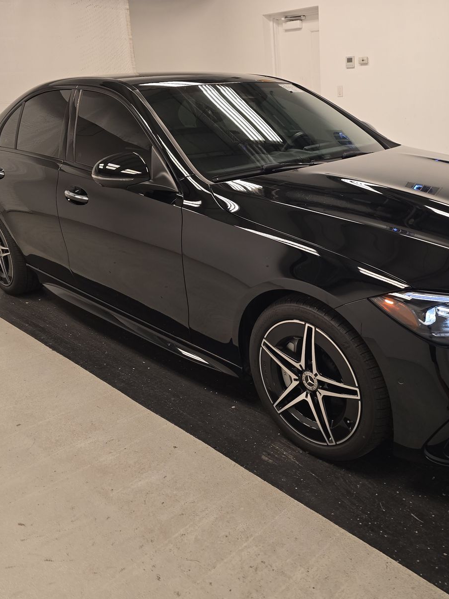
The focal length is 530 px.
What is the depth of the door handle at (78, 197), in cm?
267.0
